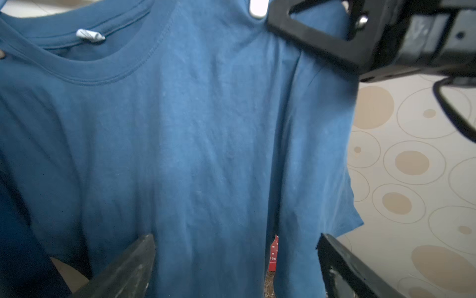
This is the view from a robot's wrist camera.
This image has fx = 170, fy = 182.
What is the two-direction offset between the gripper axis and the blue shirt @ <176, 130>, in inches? Left 1.7in; up 1.7in.
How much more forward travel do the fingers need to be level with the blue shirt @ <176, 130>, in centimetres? Approx. 5.3cm.
